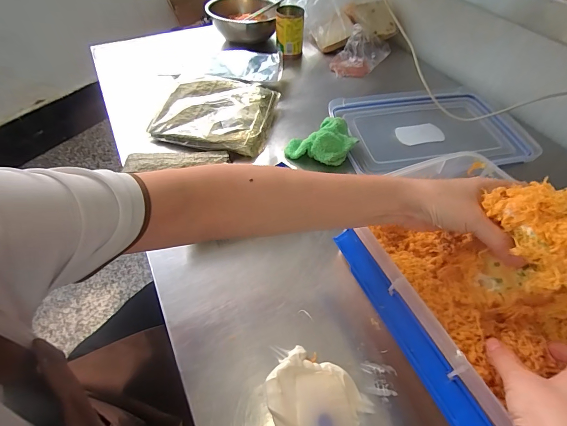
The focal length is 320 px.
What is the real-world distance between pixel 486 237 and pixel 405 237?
11.2cm

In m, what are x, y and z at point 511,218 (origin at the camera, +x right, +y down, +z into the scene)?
(0.202, 0.005, 0.283)

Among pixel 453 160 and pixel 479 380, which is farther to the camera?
pixel 453 160

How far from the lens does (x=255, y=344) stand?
39.2 centimetres

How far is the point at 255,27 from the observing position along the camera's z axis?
0.879 m

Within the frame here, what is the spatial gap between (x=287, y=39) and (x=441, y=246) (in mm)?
733

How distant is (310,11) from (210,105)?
0.492m

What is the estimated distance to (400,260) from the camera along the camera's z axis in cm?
37.0

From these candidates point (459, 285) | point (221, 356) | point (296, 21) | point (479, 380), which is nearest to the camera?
point (479, 380)

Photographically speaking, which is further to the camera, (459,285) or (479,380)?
(459,285)

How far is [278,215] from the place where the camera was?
1.058ft

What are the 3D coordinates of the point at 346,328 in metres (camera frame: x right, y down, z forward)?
(0.080, 0.147, 0.407)

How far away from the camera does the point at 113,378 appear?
569mm

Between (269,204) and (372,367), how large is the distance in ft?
0.769

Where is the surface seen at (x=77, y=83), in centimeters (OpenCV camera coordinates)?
(-146.4, -92.0, 226.7)

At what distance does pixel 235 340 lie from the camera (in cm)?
39.6

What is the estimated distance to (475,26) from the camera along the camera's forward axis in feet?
2.505

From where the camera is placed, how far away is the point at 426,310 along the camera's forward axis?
30.9 centimetres

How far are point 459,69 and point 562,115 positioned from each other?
268 millimetres

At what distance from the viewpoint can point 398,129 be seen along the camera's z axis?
0.678 metres

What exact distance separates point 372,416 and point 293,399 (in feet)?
0.298

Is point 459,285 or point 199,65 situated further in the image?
point 199,65

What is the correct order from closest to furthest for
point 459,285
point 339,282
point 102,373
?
point 459,285, point 339,282, point 102,373
